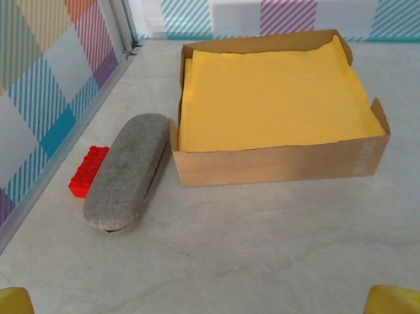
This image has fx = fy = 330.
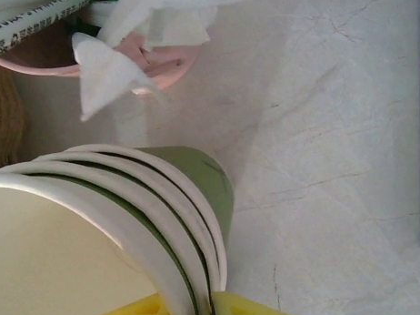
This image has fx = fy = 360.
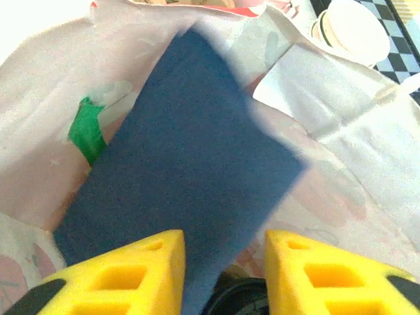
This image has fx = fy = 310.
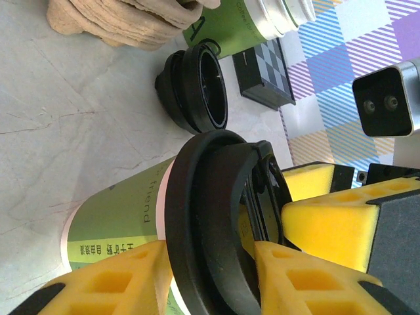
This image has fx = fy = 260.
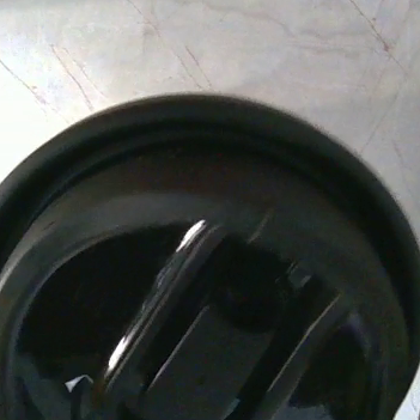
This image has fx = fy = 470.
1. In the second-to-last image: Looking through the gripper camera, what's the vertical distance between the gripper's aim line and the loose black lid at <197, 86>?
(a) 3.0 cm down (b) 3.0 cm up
b
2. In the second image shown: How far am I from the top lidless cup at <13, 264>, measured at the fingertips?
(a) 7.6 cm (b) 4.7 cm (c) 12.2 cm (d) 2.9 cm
a
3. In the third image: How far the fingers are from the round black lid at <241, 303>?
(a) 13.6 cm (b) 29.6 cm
a
